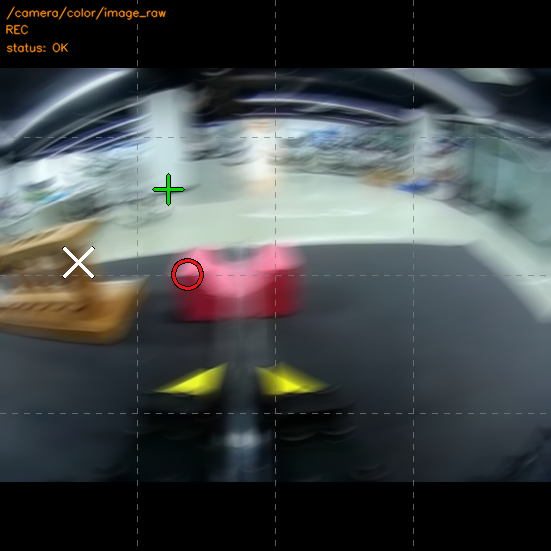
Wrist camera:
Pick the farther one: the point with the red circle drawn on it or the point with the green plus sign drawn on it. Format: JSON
{"value": "point with the green plus sign drawn on it"}
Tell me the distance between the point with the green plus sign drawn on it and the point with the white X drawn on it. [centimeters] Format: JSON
{"value_cm": 516.1}
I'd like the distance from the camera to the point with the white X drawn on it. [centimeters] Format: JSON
{"value_cm": 11.6}
